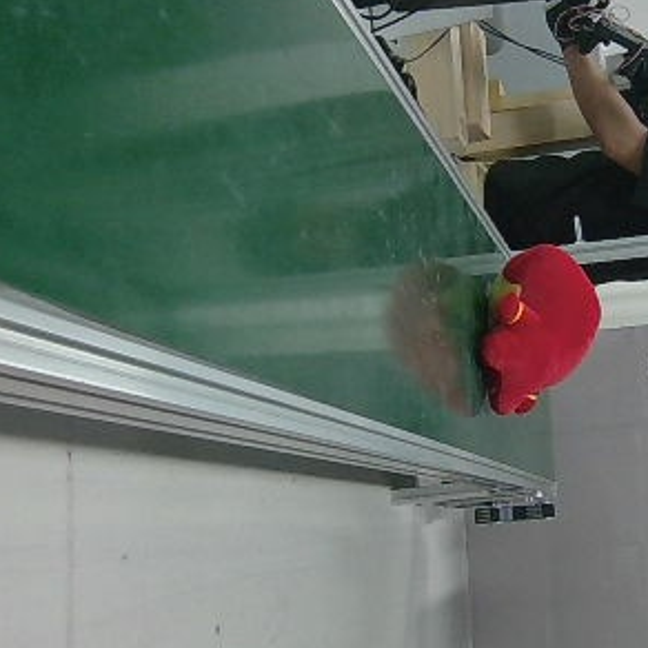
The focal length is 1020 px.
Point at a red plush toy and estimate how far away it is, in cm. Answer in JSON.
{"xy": [531, 322], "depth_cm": 102.8}
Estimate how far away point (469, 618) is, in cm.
175.4
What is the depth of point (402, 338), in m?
0.714
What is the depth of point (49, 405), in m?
0.351
